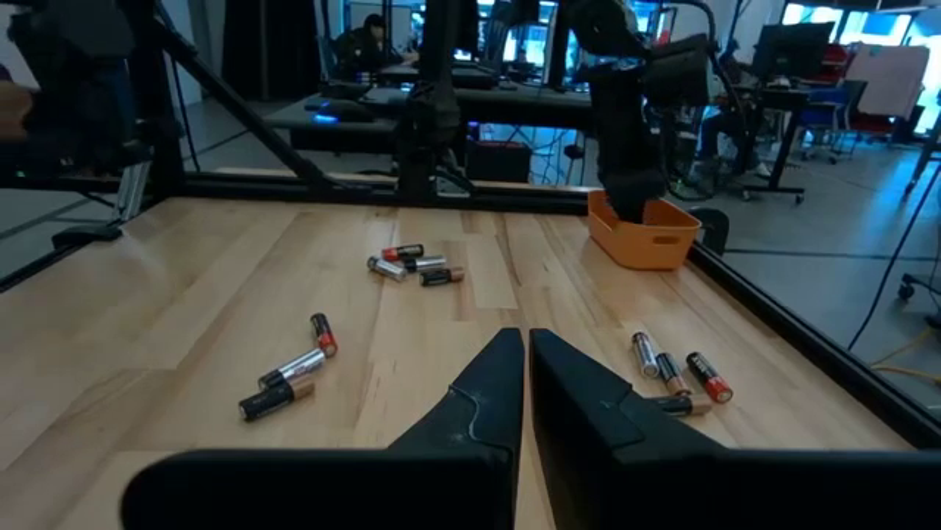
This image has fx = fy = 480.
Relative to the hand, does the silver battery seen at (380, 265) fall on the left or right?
Left
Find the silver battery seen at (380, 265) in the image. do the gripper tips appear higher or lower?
Lower
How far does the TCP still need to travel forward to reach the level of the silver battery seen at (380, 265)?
Approx. 38.3 cm
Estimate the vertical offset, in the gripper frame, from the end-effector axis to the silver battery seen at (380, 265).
Down by 12.2 cm
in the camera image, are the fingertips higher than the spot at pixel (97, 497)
Yes
